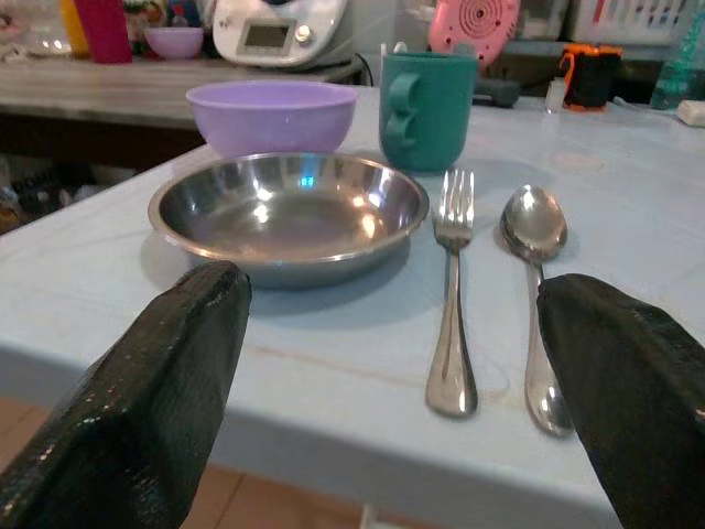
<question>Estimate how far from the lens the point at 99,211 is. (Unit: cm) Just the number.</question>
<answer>30.9</answer>
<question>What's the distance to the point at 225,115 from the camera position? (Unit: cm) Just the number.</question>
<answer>32.4</answer>
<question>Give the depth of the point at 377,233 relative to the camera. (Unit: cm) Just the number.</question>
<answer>26.9</answer>
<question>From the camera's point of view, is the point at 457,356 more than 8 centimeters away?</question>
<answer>yep</answer>
